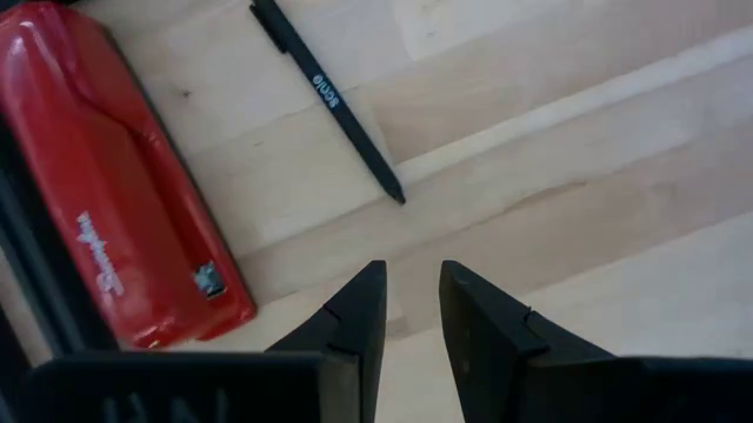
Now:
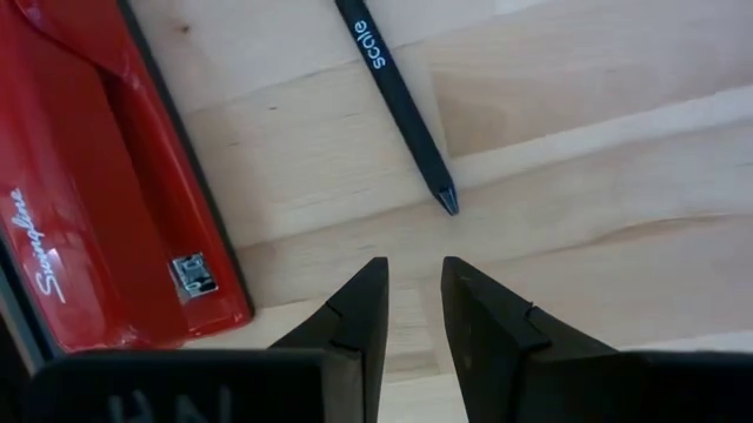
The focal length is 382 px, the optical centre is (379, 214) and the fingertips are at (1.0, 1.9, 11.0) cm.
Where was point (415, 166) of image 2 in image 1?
[370, 174]
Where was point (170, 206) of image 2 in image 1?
[186, 229]
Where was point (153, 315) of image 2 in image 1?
[184, 315]
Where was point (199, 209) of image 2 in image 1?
[208, 231]
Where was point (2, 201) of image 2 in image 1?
[70, 225]
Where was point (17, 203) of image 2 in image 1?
[81, 225]
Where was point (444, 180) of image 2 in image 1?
[392, 181]
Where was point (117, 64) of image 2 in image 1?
[139, 123]
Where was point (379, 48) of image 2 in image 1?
[333, 92]
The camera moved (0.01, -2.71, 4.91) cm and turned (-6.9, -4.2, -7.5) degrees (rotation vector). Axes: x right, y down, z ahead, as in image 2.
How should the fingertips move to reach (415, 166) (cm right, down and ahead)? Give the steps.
Same point in image 1: (370, 174)
Lens distortion: small
Corrected for the turn = (370, 174) rotated by (6.9, 4.2, 7.5) degrees = (407, 128)
Shift in y = 128 - 166 = -38 px
Pixels from centre = 128 - 214 = -86 px
Depth = (focal length * move down - pixels from centre * move ahead) / shift = (382 * (-2.71) - (-86) * 4.91) / (-38) = (-1035.22 - (-422.26)) / (-38) = -612.96 / (-38) = 16.1 cm
Right of the camera = (x - centre x) * depth / focal length = (415 - 379) * 16.1 / 382 = 1.5 cm
Down from the camera = (y - centre y) * depth / focal length = (166 - 214) * 16.1 / 382 = -2.0 cm
Offset = (right, down, depth) - fingertips = (1.5, -2.0, 16.1) - (1.0, 1.9, 11.0) = (0.5, -3.9, 5.1) cm
Between the fingers? no
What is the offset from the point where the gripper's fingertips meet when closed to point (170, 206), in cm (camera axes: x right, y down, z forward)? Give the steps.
Same point in image 1: (186, 229)
Lens distortion: small
Corrected for the turn = (186, 229) rotated by (6.9, 4.2, 7.5) degrees = (221, 160)
Shift in x = 221 - 170 = 51 px
Pixels from centre = 221 - 379 = -158 px
Depth = (focal length * move right - pixels from centre * move ahead) / shift = (382 * 0.01 - (-158) * 4.91) / 51 = (3.82 - (-775.78)) / 51 = 779.6 / 51 = 15.3 cm
Right of the camera = (x - centre x) * depth / focal length = (170 - 379) * 15.3 / 382 = -8.4 cm
Down from the camera = (y - centre y) * depth / focal length = (206 - 214) * 15.3 / 382 = -0.3 cm
Offset = (right, down, depth) - fingertips = (-8.4, -0.3, 15.3) - (1.0, 1.9, 11.0) = (-9.4, -2.2, 4.3) cm
Between the fingers? no
